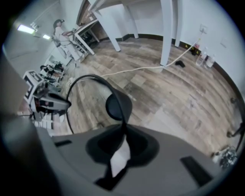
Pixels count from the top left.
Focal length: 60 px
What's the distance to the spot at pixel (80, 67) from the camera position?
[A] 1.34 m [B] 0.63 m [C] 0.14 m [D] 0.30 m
A
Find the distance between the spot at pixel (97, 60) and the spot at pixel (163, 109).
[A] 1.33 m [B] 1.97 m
A
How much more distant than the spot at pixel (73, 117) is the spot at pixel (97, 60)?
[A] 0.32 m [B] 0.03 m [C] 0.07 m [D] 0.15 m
A
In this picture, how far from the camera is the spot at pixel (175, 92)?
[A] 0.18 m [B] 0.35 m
B
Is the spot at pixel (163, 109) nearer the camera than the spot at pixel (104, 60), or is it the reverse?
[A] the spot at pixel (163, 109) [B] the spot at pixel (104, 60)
A
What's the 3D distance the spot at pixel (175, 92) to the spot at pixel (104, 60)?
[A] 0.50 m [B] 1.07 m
B
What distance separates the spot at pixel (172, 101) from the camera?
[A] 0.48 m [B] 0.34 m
B
